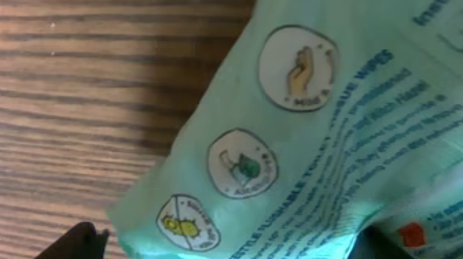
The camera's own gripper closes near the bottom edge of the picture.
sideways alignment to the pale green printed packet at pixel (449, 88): right: 3.3 cm
